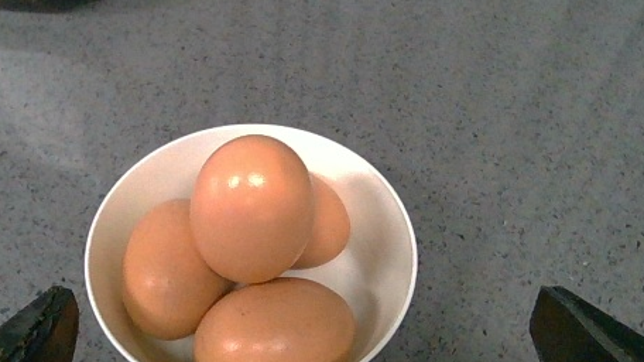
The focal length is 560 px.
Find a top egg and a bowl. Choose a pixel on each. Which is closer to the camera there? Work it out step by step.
Top egg: at (253, 198), depth: about 17.1 cm
Bowl: at (373, 275), depth: about 21.8 cm
Comparison: 17.1 < 21.8
Answer: top egg
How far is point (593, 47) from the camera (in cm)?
34.9
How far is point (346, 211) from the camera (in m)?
0.22
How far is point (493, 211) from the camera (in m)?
0.26
